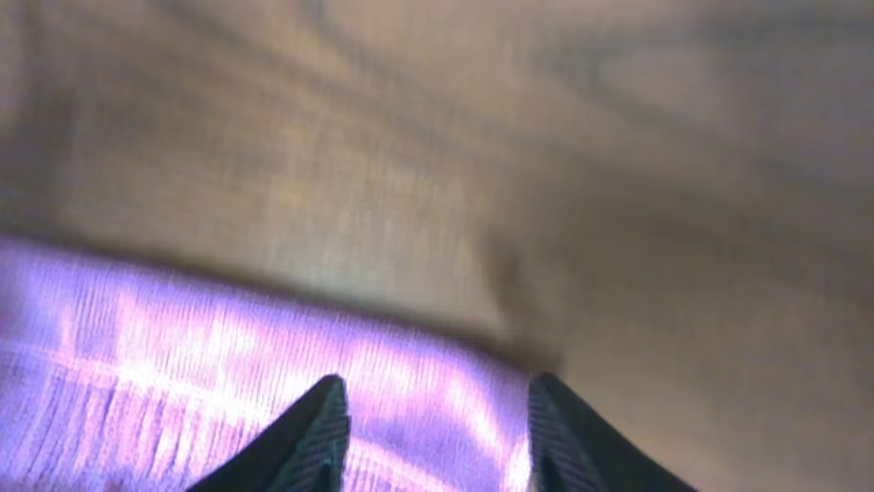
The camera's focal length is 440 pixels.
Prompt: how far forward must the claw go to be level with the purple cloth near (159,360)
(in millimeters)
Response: ~61 mm

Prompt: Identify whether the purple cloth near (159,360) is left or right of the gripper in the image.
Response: left

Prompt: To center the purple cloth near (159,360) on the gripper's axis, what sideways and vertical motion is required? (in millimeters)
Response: left 104 mm and down 38 mm

